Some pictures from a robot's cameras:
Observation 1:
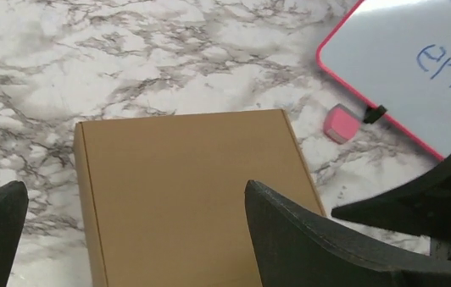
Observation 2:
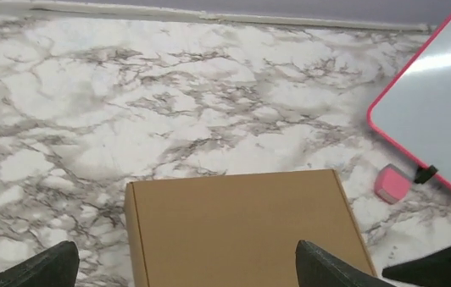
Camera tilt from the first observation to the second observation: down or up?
up
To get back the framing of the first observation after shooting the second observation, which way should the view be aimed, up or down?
down
